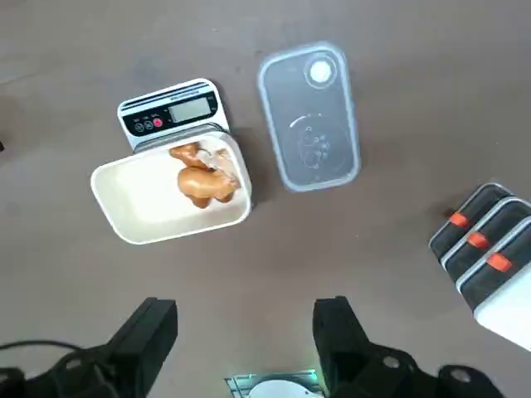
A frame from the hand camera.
(1) What would the lid at 303,80 measure tip to tip in mm?
Solution: 191 millimetres.
(2) Hey, how wide's the lid at 303,80 in mm?
Solution: 116 millimetres.
(3) Work out how far the lid at 303,80 is from the camera's viewpoint. Measure in mm.
Solution: 417 millimetres.
